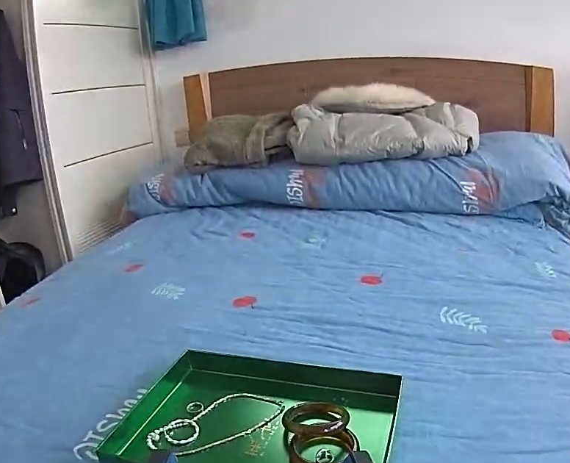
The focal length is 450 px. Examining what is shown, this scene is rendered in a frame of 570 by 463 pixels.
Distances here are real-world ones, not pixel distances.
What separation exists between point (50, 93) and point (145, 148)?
2.115ft

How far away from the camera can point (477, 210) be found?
1313 millimetres

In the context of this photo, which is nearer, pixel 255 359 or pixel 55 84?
pixel 255 359

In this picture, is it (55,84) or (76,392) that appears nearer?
(76,392)

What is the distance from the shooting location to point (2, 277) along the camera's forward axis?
1.484m

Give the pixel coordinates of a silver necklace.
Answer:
(242, 419)

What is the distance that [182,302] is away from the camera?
2.781ft

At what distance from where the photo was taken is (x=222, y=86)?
198.2 cm

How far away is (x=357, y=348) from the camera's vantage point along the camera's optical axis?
0.649m

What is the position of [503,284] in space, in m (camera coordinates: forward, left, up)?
(0.861, -0.453, -0.088)

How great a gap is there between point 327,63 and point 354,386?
1.561 meters

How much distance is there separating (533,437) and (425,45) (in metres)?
1.647

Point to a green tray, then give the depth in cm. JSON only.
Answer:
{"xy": [132, 430], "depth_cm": 47.4}

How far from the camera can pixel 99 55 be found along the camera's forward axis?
177.3cm

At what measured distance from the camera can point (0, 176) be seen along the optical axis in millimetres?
1395

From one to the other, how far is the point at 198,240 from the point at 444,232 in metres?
0.671

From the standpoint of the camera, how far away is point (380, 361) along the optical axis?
0.616 m

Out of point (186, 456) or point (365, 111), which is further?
point (365, 111)

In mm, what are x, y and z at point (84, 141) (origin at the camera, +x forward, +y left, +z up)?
(1717, 804, 405)
